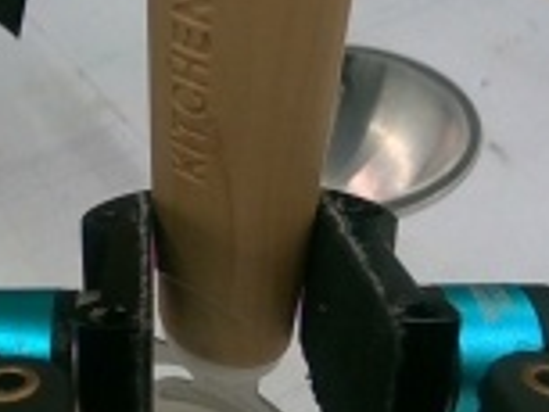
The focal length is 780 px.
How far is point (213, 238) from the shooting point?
0.099 meters

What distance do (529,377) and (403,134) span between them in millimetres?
311

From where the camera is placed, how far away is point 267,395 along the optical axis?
0.862 feet

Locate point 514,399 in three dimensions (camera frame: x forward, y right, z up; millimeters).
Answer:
(69, 20, -16)

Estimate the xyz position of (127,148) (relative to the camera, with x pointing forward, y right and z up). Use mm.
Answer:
(379, -73, 28)

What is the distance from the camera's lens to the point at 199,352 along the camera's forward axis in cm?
11.8

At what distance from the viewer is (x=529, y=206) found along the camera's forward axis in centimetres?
34.0

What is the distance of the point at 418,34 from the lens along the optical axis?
0.454 m

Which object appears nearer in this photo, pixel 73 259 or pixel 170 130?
pixel 170 130

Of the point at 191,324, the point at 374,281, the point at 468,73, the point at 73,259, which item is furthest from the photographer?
the point at 468,73

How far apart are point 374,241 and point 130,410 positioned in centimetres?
3.6

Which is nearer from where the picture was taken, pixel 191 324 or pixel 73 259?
pixel 191 324

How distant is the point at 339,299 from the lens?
0.095 meters

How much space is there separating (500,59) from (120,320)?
0.389m

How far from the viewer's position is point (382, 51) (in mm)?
431

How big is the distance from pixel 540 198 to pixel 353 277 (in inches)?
10.66

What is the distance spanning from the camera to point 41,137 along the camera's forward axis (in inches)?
15.26

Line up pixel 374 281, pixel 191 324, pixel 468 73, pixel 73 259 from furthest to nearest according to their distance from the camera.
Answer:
pixel 468 73, pixel 73 259, pixel 191 324, pixel 374 281

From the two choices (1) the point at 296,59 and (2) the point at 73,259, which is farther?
(2) the point at 73,259

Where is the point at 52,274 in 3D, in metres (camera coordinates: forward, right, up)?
(0.311, -0.092, -0.028)

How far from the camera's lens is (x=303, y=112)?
0.091 metres

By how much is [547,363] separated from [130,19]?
0.444 m

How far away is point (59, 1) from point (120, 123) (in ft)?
0.527
